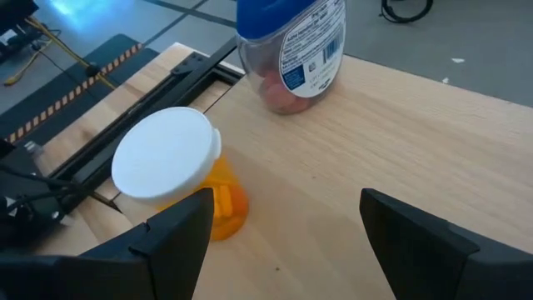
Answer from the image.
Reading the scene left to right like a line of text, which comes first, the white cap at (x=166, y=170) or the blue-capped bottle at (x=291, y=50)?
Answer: the white cap
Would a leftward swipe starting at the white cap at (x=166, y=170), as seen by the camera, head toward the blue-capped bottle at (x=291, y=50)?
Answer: no
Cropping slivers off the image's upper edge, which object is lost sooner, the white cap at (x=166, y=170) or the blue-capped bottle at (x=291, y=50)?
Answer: the blue-capped bottle
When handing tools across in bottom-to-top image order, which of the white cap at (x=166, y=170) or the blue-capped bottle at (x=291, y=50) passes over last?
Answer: the blue-capped bottle
